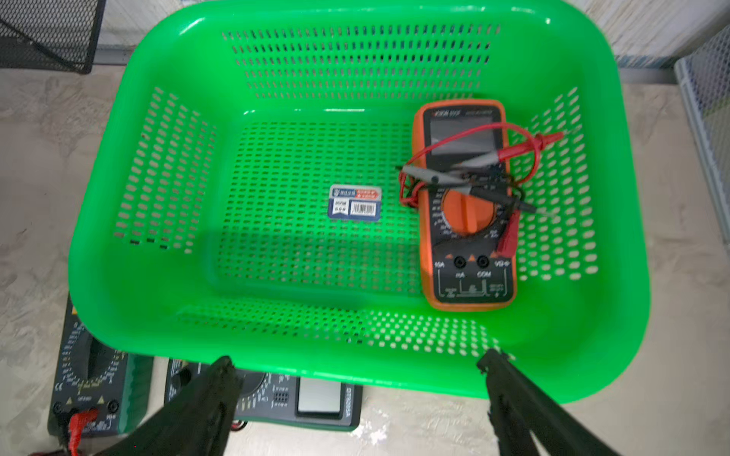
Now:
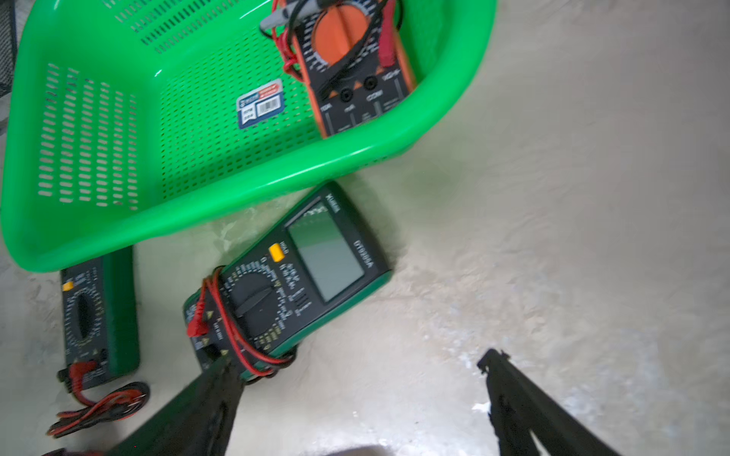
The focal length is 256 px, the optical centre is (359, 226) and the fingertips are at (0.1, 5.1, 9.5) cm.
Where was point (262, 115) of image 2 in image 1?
[355, 215]
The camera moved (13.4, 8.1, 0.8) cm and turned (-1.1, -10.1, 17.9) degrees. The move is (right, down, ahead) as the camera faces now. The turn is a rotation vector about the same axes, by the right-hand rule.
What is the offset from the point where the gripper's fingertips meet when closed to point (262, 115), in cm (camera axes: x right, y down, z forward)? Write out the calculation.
Match in image 1: (355, 215)
Lens distortion: small
With the camera's turn undone = (355, 215) rotated by (1.1, 10.1, -17.9) degrees = (396, 205)
Shift in x = 396 − 262 = 134 px
Pixels from centre = 396 − 359 = 37 px
Depth = (focal length × move right − pixels from centre × move ahead) ÷ shift = (256 × 13.4 − 37 × 0.8) ÷ 134 = (3430.4 − 29.6) ÷ 134 = 3400.8 ÷ 134 = 25.4 cm
Right of the camera ≈ -9.6 cm
Down from the camera ≈ -10.3 cm
From the fingertips = (right, down, depth) − fingertips = (-9.6, -10.3, 25.4) − (0.1, 5.1, 9.5) = (-9.7, -15.4, 15.9) cm
Between the fingers? no
